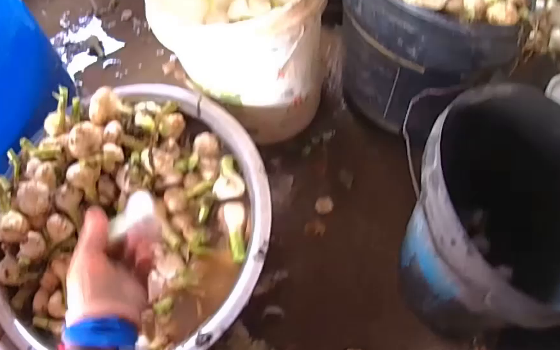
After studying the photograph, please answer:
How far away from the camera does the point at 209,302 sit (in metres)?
0.60

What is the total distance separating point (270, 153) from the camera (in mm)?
876

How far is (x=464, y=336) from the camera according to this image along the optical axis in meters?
0.65

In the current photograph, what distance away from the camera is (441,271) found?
48.3 centimetres

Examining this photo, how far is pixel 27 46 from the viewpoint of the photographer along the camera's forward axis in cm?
68.6

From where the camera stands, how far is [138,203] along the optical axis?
398mm

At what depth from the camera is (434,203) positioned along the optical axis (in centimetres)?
44.0

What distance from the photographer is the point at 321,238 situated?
773 mm

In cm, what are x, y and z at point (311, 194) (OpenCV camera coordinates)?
(6.6, 3.9, 82.0)

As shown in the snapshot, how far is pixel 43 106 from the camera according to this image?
0.74 metres

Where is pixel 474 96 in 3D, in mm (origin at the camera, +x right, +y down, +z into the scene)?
(266, -105, 478)
